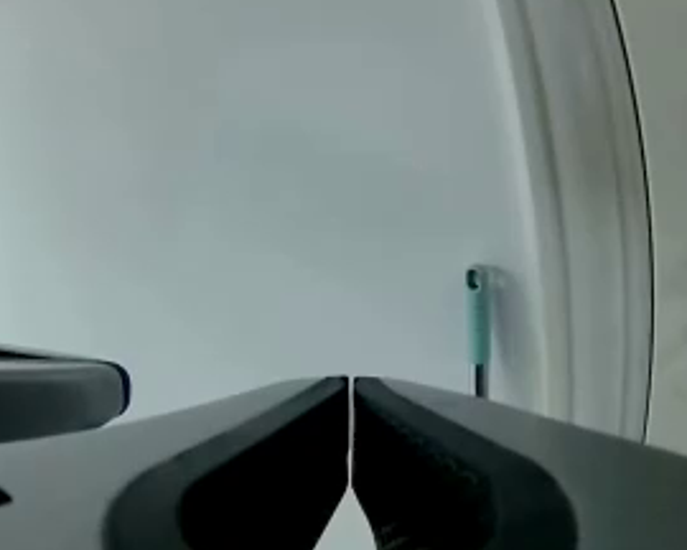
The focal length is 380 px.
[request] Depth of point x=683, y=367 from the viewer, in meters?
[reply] about 0.315m
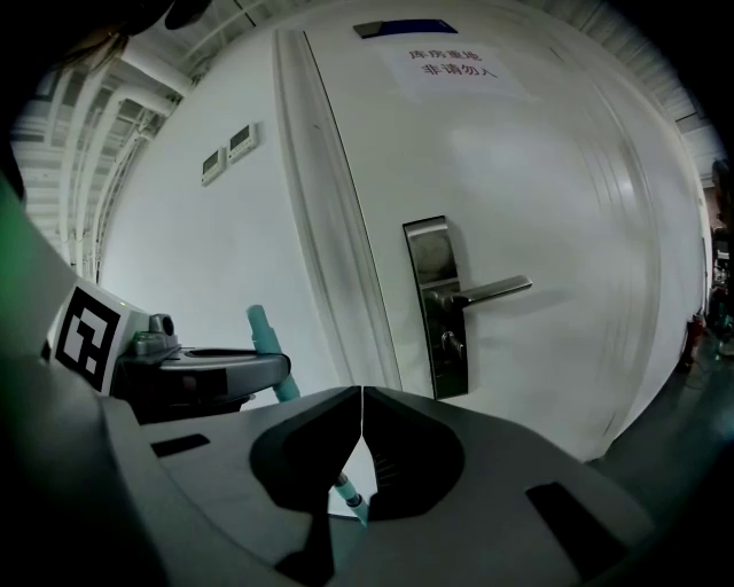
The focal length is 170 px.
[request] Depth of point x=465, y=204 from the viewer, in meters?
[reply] about 0.245m
